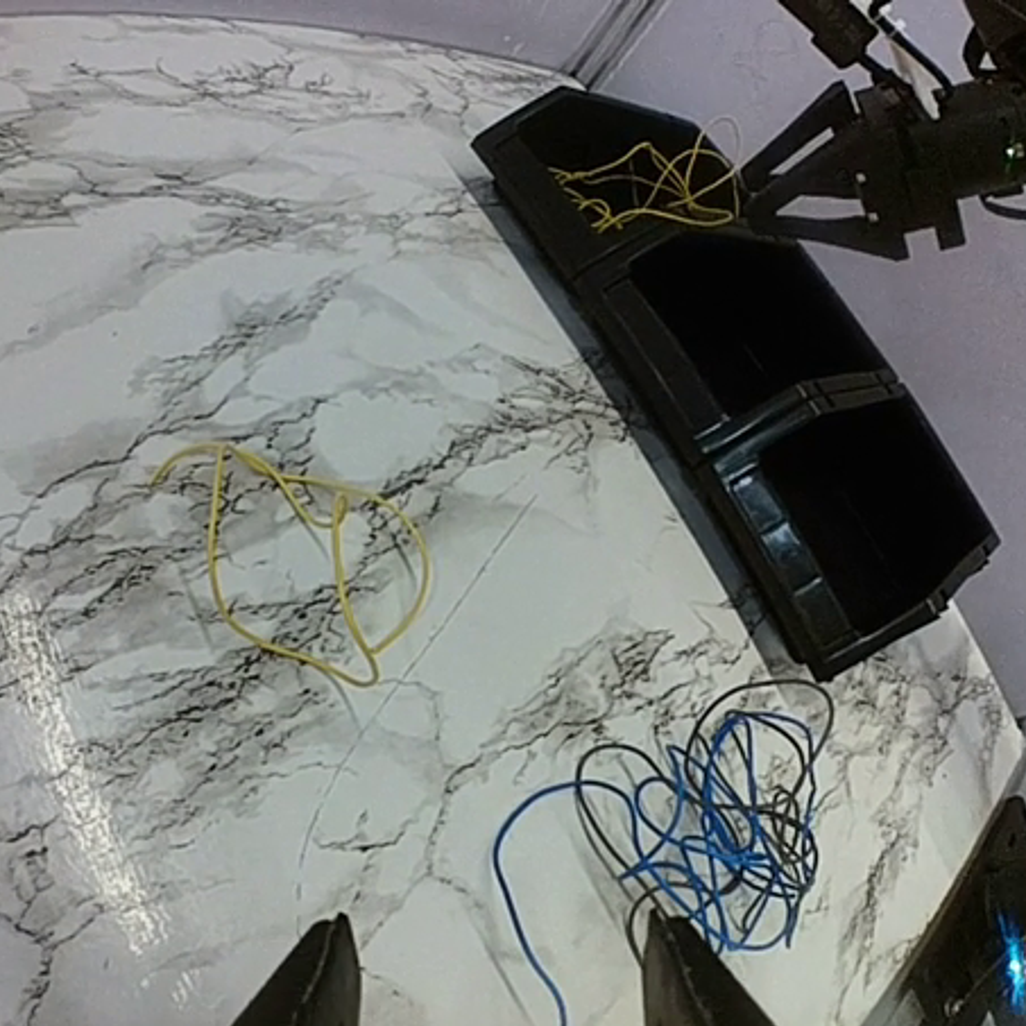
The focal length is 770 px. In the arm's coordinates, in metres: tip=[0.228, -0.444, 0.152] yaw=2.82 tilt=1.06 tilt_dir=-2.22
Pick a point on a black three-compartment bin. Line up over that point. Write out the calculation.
Black three-compartment bin: at (845, 508)
Spot straight below the gripper: (269, 956)
Error right in the image ~ 0.337 m
Error up in the image ~ 0.263 m
Image right, in the arm's axes = (cos(yaw), sin(yaw)) = (cos(2.82), sin(2.82)) = (-0.949, 0.316)
Image up, in the arm's axes = (-sin(yaw), cos(yaw)) = (-0.316, -0.949)
Move = error right * image right + error up * image up = 0.337 * (-0.949, 0.316) + 0.263 * (-0.316, -0.949) = (-0.403, -0.143) m
New position = tip + move = (0.228, -0.444) + (-0.403, -0.143) = (-0.175, -0.587) m
Distance to move = sqrt((-0.403)**2 + (-0.143)**2) = 0.428 m
Lined up before moving (within 0.02 m)? 0.428 >= 0.02, so no
